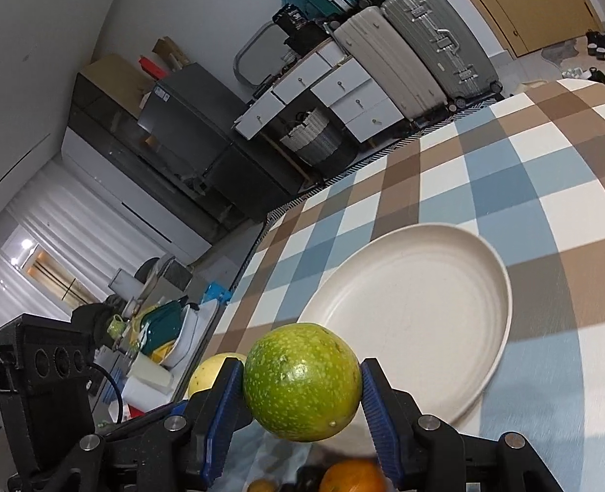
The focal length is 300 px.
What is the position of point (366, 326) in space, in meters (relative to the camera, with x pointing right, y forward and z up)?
(0.060, 0.271, -0.074)

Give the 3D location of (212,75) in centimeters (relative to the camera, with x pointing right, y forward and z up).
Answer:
(-90.9, 266.1, 180.4)

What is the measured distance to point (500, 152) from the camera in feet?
0.978

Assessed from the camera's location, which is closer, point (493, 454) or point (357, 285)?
point (493, 454)

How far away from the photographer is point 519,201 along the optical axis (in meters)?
0.232

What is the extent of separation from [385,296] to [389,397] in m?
0.201

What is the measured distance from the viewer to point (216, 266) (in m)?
3.289

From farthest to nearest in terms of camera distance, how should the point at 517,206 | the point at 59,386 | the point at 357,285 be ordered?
the point at 357,285, the point at 517,206, the point at 59,386

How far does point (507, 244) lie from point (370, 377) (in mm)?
196

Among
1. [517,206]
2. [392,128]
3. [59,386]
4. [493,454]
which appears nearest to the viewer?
[493,454]

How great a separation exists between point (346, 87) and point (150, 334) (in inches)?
72.99

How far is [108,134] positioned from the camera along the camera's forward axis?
10.035ft

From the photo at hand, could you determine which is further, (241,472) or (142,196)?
(142,196)

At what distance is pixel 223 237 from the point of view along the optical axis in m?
3.938

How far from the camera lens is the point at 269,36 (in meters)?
2.198

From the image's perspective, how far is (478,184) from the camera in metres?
0.291

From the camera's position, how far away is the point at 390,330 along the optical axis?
246mm

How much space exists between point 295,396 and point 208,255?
13.324 ft

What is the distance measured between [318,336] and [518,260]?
0.616 ft

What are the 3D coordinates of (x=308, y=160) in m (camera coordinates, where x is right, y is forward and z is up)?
(0.051, 2.444, 0.711)

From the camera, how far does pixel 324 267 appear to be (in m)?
0.409

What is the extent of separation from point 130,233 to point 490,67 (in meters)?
4.371

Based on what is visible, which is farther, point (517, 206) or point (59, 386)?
point (517, 206)
